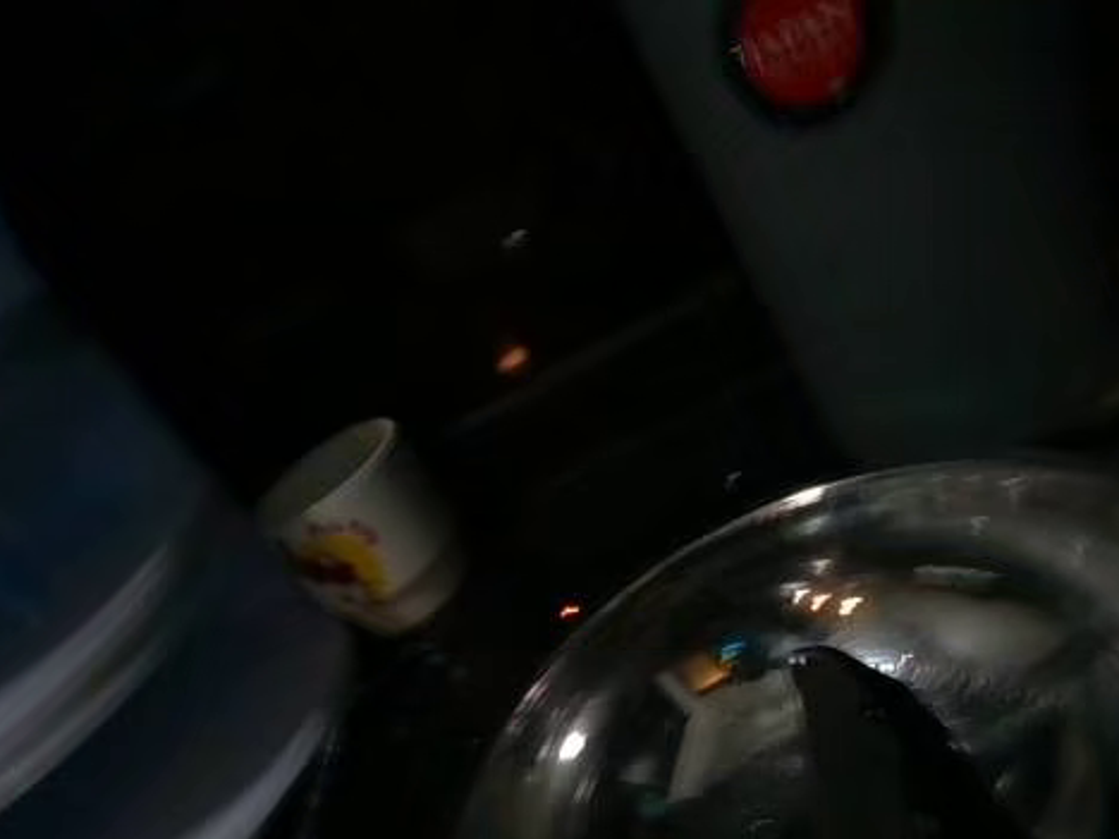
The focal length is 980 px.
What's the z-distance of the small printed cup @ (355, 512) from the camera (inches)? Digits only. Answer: 17.4
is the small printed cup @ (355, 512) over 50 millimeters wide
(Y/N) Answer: Y.
